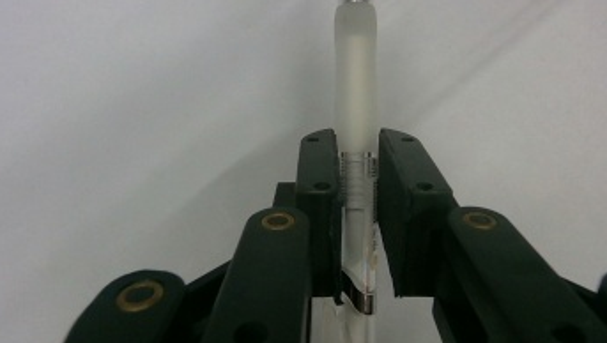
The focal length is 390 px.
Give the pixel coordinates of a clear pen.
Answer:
(356, 82)

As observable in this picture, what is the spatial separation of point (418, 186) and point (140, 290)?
55mm

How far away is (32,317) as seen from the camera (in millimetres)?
129

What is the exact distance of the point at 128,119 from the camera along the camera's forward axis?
0.135 metres

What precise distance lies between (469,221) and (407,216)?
1.2 centimetres

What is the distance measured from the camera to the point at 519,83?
131 mm

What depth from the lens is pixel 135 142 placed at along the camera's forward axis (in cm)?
13.4

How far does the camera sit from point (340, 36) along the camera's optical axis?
0.094 meters

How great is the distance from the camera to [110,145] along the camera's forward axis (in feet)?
0.440

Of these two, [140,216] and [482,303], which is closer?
[482,303]

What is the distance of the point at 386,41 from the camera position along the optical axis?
13.4 cm

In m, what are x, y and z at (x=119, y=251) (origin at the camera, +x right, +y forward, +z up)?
(-0.061, 0.131, -0.027)

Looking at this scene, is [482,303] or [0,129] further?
[0,129]

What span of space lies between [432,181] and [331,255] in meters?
0.027

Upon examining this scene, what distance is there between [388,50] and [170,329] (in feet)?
0.370

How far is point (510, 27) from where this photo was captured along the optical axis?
0.133 m

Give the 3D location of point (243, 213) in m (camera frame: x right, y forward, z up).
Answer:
(-0.020, 0.130, -0.014)
